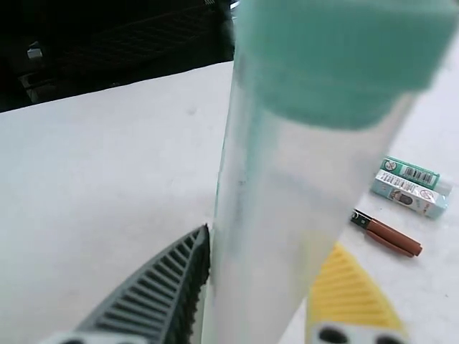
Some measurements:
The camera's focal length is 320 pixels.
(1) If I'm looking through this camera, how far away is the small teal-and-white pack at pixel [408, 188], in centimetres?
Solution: Estimated at 27.8 centimetres.
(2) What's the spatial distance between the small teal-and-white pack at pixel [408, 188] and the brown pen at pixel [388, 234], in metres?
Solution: Approximately 0.053 metres.
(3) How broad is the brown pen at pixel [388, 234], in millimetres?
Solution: I'd put it at 14 millimetres.
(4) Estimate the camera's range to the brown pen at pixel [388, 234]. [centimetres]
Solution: It's roughly 25.1 centimetres from the lens.
